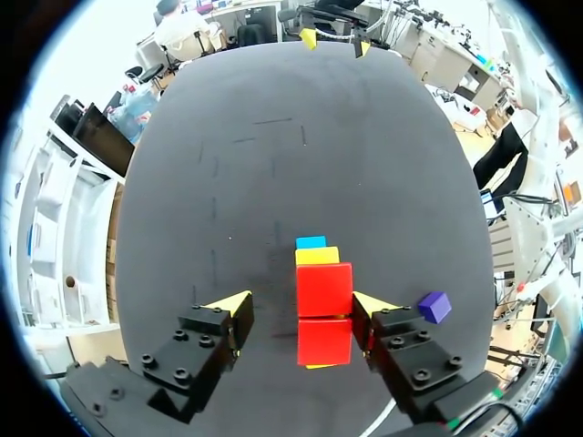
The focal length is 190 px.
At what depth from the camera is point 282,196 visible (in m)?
0.242

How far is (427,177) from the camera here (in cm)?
25.3

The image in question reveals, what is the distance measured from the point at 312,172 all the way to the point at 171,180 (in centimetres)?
22.1

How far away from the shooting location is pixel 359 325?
0.088 m

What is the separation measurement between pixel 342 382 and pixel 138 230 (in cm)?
37.1

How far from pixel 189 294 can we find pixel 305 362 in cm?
18.7

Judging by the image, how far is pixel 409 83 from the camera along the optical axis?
0.323 m

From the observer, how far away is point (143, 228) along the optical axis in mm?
229

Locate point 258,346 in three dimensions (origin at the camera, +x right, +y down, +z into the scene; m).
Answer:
(-0.051, 0.150, 0.193)

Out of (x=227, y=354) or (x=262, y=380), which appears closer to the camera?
(x=227, y=354)

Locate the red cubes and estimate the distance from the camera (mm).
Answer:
(323, 314), 99 mm

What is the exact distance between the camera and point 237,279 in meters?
0.215

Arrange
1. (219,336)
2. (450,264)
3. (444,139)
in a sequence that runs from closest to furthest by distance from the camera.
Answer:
(219,336) < (450,264) < (444,139)

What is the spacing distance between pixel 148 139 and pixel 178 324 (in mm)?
353

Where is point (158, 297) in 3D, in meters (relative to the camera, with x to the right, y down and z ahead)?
(-0.204, 0.107, 0.203)

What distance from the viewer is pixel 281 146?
26.2 centimetres

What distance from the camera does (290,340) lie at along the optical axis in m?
0.196

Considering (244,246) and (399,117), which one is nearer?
(244,246)
